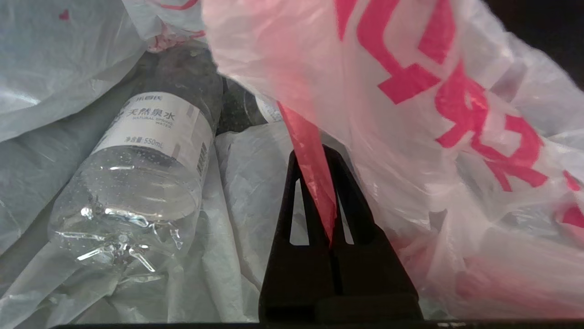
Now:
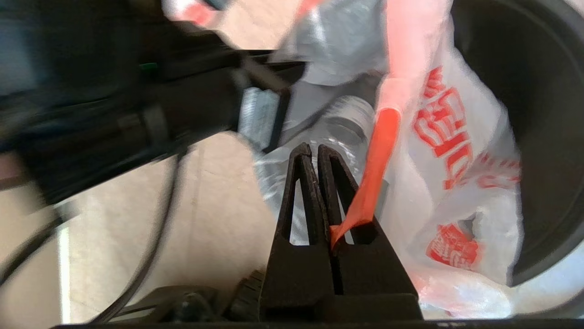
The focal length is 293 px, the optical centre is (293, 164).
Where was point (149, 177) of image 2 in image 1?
out of view
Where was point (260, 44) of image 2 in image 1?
out of view
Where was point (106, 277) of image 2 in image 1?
out of view
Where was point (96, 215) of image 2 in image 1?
out of view
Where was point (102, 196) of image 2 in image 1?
out of view
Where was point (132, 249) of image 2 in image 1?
out of view
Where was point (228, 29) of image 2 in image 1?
out of view
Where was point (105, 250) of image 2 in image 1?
out of view
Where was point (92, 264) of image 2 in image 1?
out of view
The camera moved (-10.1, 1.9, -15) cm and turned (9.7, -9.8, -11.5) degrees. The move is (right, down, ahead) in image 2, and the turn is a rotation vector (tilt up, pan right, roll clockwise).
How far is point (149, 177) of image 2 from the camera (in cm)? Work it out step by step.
In image 1: out of view, so can't triangulate
Depth ≈ 62.2 cm
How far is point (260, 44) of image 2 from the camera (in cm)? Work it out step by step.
In image 1: out of view, so can't triangulate
Depth ≈ 50.0 cm
